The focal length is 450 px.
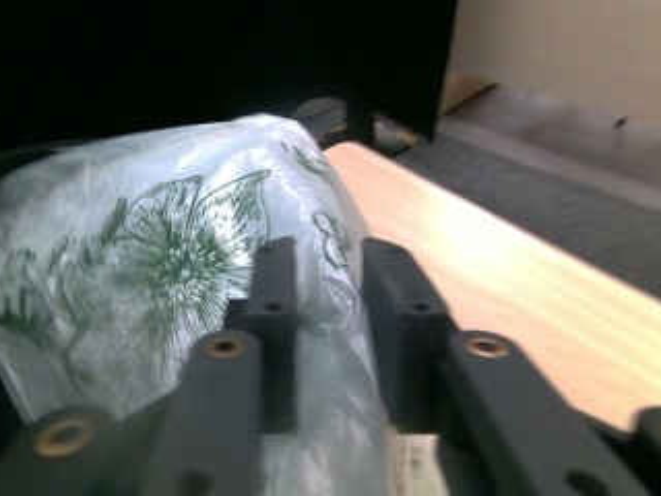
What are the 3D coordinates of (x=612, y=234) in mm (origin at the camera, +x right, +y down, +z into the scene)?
(828, -40, 1403)

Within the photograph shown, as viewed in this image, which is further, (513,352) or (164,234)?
(164,234)

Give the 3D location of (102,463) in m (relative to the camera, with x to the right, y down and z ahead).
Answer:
(-0.027, 0.025, 0.050)

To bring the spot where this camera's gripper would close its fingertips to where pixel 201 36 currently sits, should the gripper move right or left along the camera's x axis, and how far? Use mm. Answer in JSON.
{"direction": "left", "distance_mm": 388}

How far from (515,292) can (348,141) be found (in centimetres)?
148.4

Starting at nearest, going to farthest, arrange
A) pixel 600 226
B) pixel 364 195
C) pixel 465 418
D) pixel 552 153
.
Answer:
pixel 465 418 < pixel 364 195 < pixel 600 226 < pixel 552 153

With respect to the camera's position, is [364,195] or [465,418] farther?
[364,195]

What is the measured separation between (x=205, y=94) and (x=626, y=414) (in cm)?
139.4

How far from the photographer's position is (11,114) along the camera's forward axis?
3.414 ft

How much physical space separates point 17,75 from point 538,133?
1761mm

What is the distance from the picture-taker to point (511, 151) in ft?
5.749

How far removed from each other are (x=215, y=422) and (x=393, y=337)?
36mm

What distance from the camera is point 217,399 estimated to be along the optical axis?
59mm

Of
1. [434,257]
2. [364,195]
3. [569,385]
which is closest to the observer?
[569,385]

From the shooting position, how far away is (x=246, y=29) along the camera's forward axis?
1.420m

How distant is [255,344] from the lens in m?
0.072

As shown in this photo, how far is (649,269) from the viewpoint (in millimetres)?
1299

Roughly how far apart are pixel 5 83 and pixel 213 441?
50.73 inches

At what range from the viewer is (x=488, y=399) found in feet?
0.201

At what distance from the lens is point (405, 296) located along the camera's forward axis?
0.082 metres

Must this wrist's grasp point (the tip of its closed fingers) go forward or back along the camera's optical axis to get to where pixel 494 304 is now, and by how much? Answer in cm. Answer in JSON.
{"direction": "forward", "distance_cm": 33.1}

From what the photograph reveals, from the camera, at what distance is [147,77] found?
4.130 ft

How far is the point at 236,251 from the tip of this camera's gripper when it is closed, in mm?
31

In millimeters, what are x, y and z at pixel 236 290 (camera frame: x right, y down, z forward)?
(-26, 12, 123)

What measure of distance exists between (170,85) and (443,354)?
1441 millimetres

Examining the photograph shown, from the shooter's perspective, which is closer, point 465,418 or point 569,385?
point 465,418

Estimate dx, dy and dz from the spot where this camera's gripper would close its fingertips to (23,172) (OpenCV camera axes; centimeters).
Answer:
(-13.3, -4.0, 7.3)
